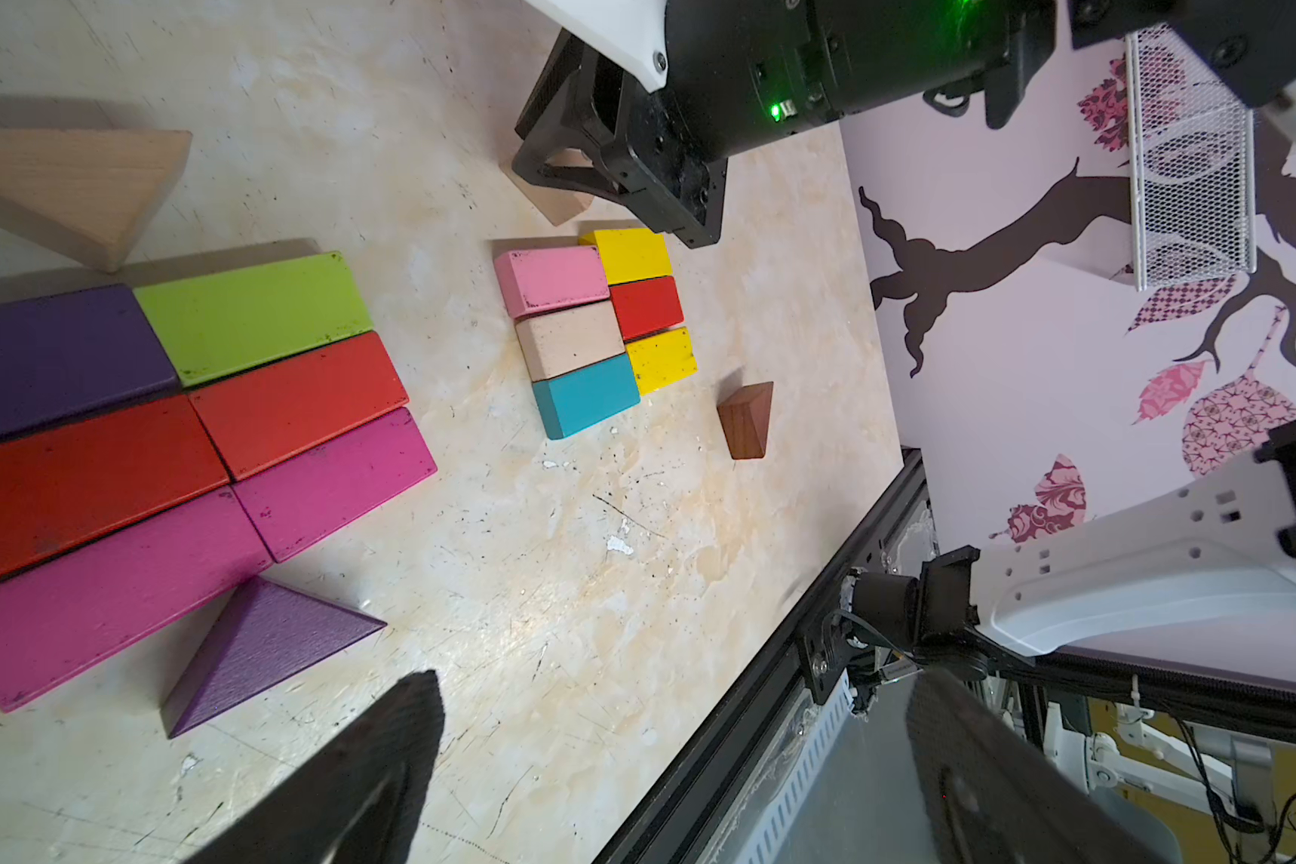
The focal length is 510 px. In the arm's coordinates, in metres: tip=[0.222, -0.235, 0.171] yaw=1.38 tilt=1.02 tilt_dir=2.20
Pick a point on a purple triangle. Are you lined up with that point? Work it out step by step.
Purple triangle: pixel (279, 628)
Where the gripper would land if it went straight down: (371, 612)
Gap right in the picture: about -0.035 m
Gap up in the picture: about 0.002 m
Picture right, in the arm's axes = (cos(yaw), sin(yaw)) = (cos(1.38), sin(1.38)) = (0.190, 0.982)
Picture up, in the arm's axes = (-sin(yaw), cos(yaw)) = (-0.982, 0.190)
Move = gap right * picture right + gap up * picture up = -0.035 * (0.190, 0.982) + 0.002 * (-0.982, 0.190) = (-0.009, -0.034) m
New position = tip + move = (0.222, -0.235) + (-0.009, -0.034) = (0.213, -0.269) m
Length of the move = sqrt((-0.009)^2 + (-0.034)^2) = 0.035 m
Lined up (within 0.02 m)? 0.035 >= 0.02, so no
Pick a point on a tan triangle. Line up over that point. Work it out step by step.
Tan triangle: pixel (72, 188)
Where the gripper would land if it went straight down: (371, 612)
Gap right in the picture: about -0.094 m
Gap up in the picture: about 0.113 m
Picture right, in the arm's axes = (cos(yaw), sin(yaw)) = (cos(1.38), sin(1.38)) = (0.190, 0.982)
Picture up, in the arm's axes = (-sin(yaw), cos(yaw)) = (-0.982, 0.190)
Move = gap right * picture right + gap up * picture up = -0.094 * (0.190, 0.982) + 0.113 * (-0.982, 0.190) = (-0.129, -0.071) m
New position = tip + move = (0.222, -0.235) + (-0.129, -0.071) = (0.093, -0.306) m
Length of the move = sqrt((-0.129)^2 + (-0.071)^2) = 0.147 m
Already lined up (within 0.02 m)? 0.147 >= 0.02, so no
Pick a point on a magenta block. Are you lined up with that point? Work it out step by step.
Magenta block: pixel (319, 490)
Where the gripper would land if it went straight down: (371, 612)
Gap right in the picture: about -0.026 m
Gap up in the picture: about 0.044 m
Picture right, in the arm's axes = (cos(yaw), sin(yaw)) = (cos(1.38), sin(1.38)) = (0.190, 0.982)
Picture up, in the arm's axes = (-sin(yaw), cos(yaw)) = (-0.982, 0.190)
Move = gap right * picture right + gap up * picture up = -0.026 * (0.190, 0.982) + 0.044 * (-0.982, 0.190) = (-0.048, -0.017) m
New position = tip + move = (0.222, -0.235) + (-0.048, -0.017) = (0.174, -0.252) m
Length of the move = sqrt((-0.048)^2 + (-0.017)^2) = 0.051 m
Lined up (within 0.02 m)? 0.051 >= 0.02, so no
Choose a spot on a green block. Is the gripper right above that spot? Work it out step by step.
Green block: pixel (228, 320)
Where the gripper would land if it went straight down: (371, 612)
Gap right in the picture: about -0.058 m
Gap up in the picture: about 0.094 m
Picture right, in the arm's axes = (cos(yaw), sin(yaw)) = (cos(1.38), sin(1.38)) = (0.190, 0.982)
Picture up, in the arm's axes = (-sin(yaw), cos(yaw)) = (-0.982, 0.190)
Move = gap right * picture right + gap up * picture up = -0.058 * (0.190, 0.982) + 0.094 * (-0.982, 0.190) = (-0.103, -0.039) m
New position = tip + move = (0.222, -0.235) + (-0.103, -0.039) = (0.119, -0.274) m
Length of the move = sqrt((-0.103)^2 + (-0.039)^2) = 0.110 m
Lined up (within 0.02 m)? 0.110 >= 0.02, so no
